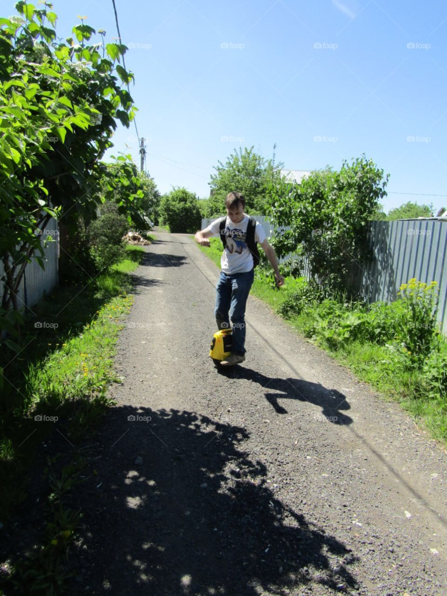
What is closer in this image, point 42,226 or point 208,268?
point 42,226

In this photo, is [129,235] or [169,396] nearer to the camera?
[169,396]

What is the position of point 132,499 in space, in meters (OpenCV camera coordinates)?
(-0.59, 1.31, 2.62)

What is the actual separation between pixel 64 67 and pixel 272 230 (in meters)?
8.17

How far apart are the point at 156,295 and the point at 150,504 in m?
7.49

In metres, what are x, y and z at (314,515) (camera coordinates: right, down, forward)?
(0.59, 1.40, 2.61)

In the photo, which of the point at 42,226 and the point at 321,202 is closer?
the point at 42,226

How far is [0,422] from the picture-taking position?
10.6ft

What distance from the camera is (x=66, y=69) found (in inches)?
131

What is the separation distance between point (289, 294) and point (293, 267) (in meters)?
0.99

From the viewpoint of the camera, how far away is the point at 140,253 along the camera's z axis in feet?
61.9

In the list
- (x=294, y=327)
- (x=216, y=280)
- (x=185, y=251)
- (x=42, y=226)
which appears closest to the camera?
(x=42, y=226)

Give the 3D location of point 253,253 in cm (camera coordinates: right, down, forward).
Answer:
(36, -53, 477)

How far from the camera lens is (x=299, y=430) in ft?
11.9

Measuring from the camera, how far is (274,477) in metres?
2.95

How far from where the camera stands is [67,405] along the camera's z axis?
3.64 meters

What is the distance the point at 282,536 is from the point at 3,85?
10.8ft

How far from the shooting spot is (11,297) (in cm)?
415

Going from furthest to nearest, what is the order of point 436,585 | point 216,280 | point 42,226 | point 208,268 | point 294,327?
point 208,268
point 216,280
point 294,327
point 42,226
point 436,585

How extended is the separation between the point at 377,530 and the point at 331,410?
5.25 feet

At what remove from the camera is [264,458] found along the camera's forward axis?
10.4ft

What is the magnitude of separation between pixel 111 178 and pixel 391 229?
4638 mm

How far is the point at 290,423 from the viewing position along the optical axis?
3.73m
